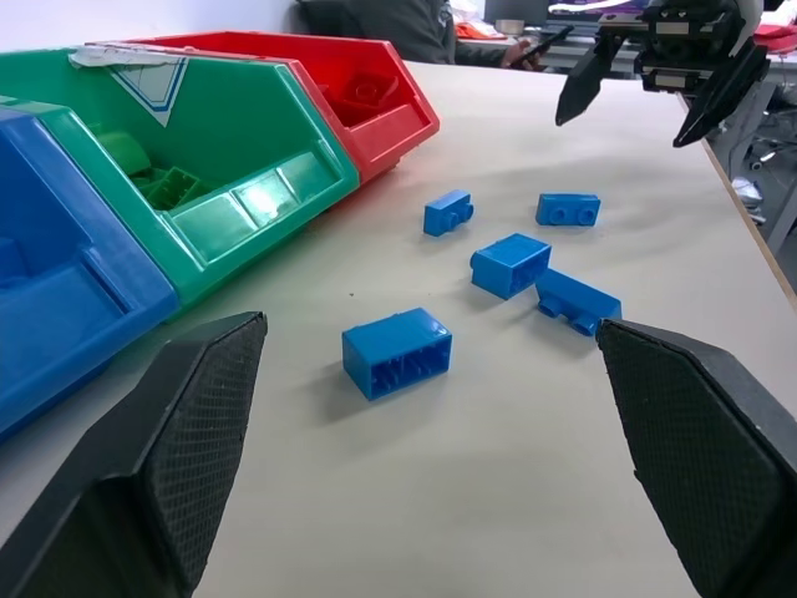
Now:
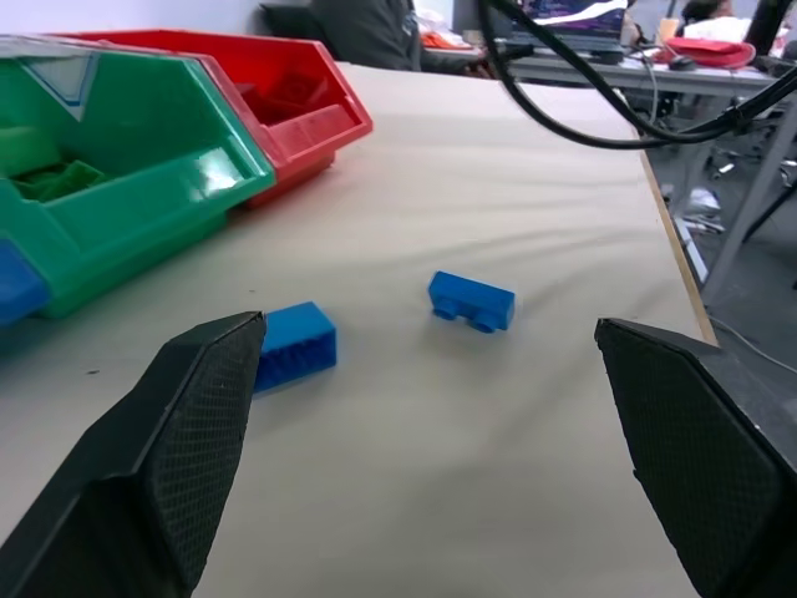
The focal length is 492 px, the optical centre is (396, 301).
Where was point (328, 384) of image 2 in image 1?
[442, 391]
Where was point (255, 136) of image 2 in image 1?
[341, 139]
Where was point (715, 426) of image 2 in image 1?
on the gripper
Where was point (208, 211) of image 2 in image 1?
[305, 216]
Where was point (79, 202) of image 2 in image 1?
[198, 211]
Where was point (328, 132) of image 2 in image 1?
[401, 133]
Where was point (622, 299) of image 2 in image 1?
[718, 303]
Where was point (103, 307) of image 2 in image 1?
[210, 311]
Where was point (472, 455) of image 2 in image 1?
[604, 463]
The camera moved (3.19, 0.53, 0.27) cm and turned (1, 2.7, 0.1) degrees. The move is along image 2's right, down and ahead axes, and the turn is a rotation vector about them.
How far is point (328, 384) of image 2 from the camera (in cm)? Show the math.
In image 1: (442, 391)
Lens distortion: small
Corrected for the turn = (442, 391) rotated by (-1, -2.7, -0.1) degrees = (419, 400)
Parallax in x = 419 - 328 = 91 px
Pixels from centre = 419 - 396 = 23 px
Depth = (focal length * move right - pixels from centre * move ahead) / parallax = (492 * 3.19 - 23 * 0.27) / 91 = (1569.48 - 6.21) / 91 = 1563.27 / 91 = 17.2 cm
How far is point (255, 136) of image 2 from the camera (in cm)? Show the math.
In image 1: (341, 139)
Lens distortion: small
Corrected for the turn = (341, 139) rotated by (-1, -2.7, -0.1) degrees = (317, 148)
Parallax in x = 317 - 255 = 62 px
Pixels from centre = 317 - 396 = -79 px
Depth = (focal length * move right - pixels from centre * move ahead) / parallax = (492 * 3.19 - (-79) * 0.27) / 62 = (1569.48 - (-21.33)) / 62 = 1590.81 / 62 = 25.7 cm
